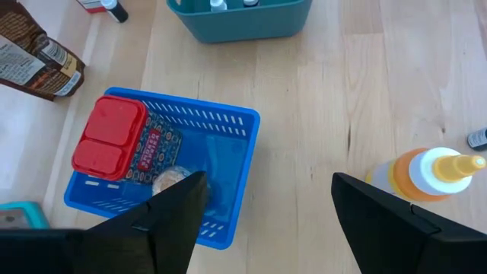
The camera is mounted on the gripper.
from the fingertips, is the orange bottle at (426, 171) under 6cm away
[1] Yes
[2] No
[2] No
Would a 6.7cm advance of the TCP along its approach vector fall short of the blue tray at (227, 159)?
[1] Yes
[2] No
[1] Yes
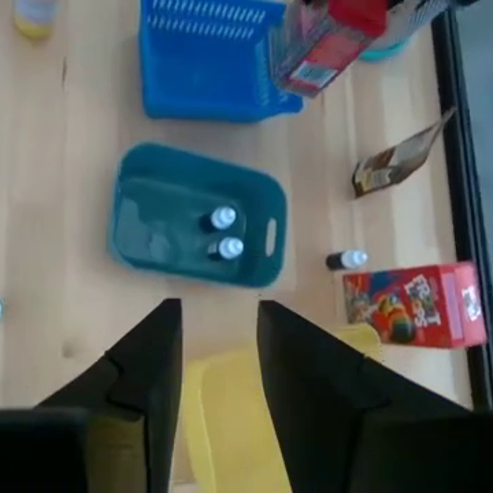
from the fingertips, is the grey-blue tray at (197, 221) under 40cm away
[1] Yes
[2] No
[1] Yes
